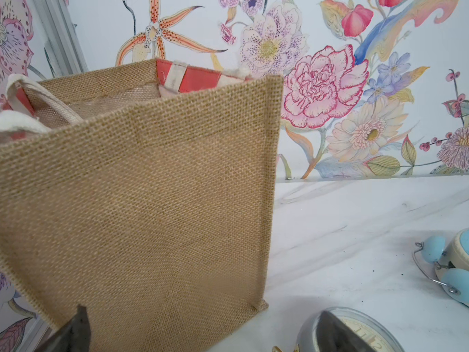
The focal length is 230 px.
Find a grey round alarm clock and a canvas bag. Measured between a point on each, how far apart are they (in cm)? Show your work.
Grey round alarm clock: pixel (308, 347), depth ≈ 19.5 cm
Canvas bag: pixel (128, 208), depth ≈ 15.2 cm
Difference across the image ≈ 17.9 cm
Depth difference = 19.5 - 15.2 = 4.3 cm
Total distance = √(difference across the image² + depth difference²) = √(17.9² + 4.3²) = 18.4 cm
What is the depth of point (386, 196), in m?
0.40
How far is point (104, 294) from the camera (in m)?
0.17
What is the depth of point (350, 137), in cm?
44.8
